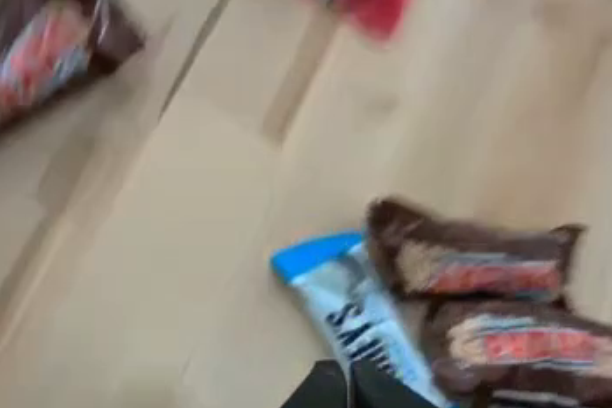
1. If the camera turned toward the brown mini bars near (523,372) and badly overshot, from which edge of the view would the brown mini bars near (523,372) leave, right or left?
Left
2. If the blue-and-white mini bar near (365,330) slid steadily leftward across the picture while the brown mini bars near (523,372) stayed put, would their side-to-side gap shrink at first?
No
